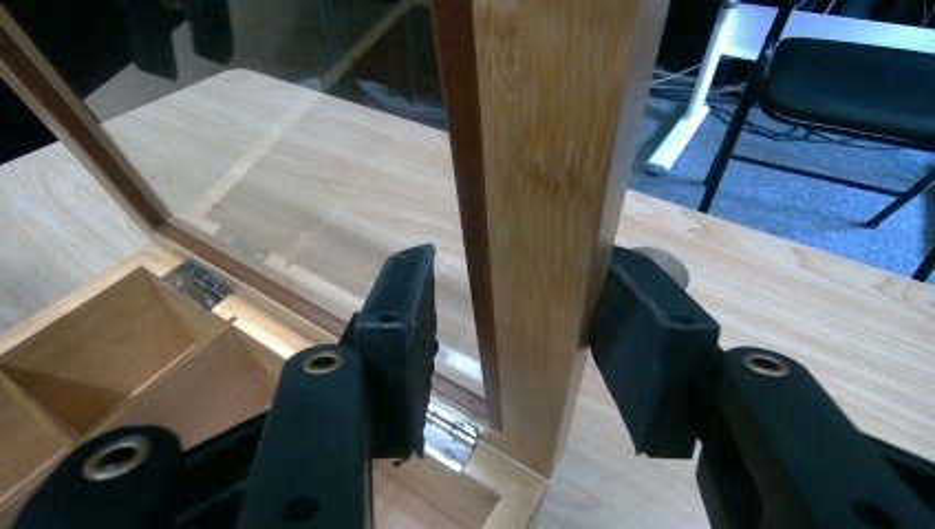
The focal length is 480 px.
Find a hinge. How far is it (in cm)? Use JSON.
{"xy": [448, 433], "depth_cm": 17.3}
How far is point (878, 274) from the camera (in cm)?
32.6
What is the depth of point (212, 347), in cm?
20.4
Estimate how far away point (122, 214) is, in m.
0.39
